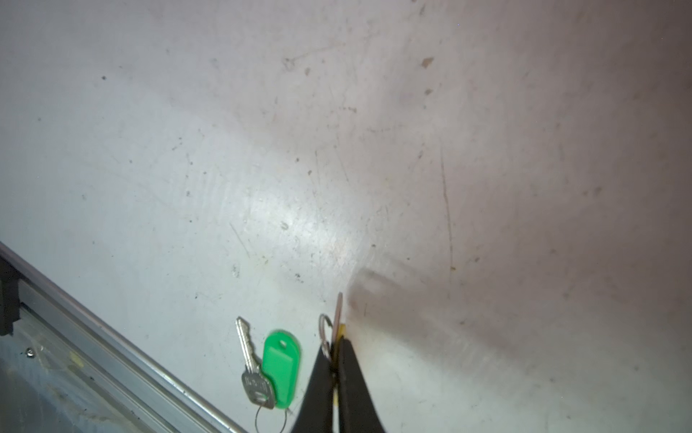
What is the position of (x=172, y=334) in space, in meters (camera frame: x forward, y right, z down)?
(0.165, -0.108, 0.075)

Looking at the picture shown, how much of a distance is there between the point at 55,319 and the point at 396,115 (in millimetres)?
309

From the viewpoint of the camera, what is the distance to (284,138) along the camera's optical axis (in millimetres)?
112

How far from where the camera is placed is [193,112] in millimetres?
123

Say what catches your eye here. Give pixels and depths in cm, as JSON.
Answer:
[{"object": "green-tagged key", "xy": [280, 365], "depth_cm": 13.7}]

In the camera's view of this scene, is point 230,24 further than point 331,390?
Yes

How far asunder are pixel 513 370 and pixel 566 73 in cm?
10.6

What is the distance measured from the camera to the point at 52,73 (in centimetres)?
14.8

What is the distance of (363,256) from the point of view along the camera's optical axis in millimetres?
112

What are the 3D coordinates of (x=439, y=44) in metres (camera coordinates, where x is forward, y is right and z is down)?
(0.087, 0.039, -0.057)

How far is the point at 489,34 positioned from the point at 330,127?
6.2cm

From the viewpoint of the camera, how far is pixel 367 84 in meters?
0.096

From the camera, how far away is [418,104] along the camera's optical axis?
0.092m

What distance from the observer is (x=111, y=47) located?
0.131m

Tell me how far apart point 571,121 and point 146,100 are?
188 mm

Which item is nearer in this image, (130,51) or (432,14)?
(432,14)

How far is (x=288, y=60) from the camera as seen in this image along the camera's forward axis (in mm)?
104
